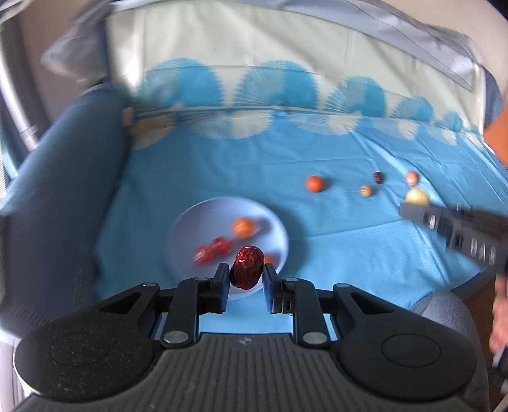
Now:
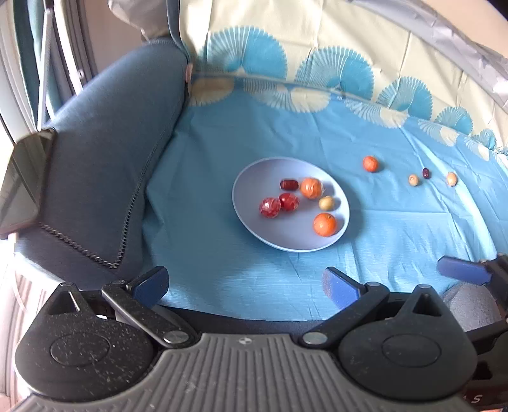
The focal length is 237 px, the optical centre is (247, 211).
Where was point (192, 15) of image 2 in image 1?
[123, 56]
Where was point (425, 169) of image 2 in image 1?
[378, 173]
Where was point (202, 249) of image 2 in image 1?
hidden
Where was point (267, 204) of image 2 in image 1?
[201, 252]
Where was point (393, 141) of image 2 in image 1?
[343, 150]
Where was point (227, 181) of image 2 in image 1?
[165, 230]
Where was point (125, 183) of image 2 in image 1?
[71, 251]
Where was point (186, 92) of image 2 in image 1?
[127, 136]
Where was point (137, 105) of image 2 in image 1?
[74, 170]
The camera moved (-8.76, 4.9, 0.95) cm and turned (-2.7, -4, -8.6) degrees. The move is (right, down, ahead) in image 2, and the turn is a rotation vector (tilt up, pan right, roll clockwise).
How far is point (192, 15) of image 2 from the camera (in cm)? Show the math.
Match in image 1: (123, 56)
Lens distortion: too large to triangulate
Depth by eye ≈ 48.1 cm
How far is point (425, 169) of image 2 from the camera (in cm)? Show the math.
Match in image 1: (378, 173)
Lens distortion: too large to triangulate
Depth by eye ≈ 48.6 cm
